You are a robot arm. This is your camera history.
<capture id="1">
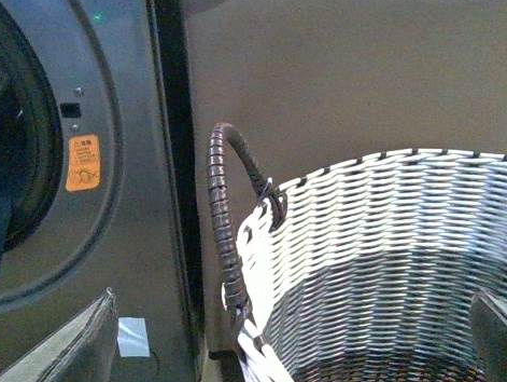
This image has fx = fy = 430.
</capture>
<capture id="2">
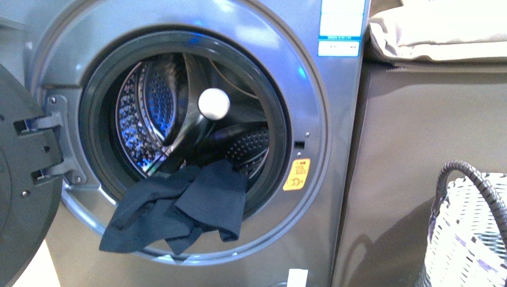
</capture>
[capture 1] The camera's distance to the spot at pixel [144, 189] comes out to 17.5 in.
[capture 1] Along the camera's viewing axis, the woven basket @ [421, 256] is 18.5 in out.
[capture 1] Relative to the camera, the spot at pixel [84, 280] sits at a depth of 19.5 in.
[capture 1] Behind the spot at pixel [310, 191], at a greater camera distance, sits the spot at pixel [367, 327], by 4.6 in.
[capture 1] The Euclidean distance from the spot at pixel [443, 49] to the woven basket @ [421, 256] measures 8.4 in.
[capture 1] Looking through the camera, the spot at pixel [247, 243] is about 10.9 in away.
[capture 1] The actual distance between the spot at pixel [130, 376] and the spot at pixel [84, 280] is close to 6.9 in.
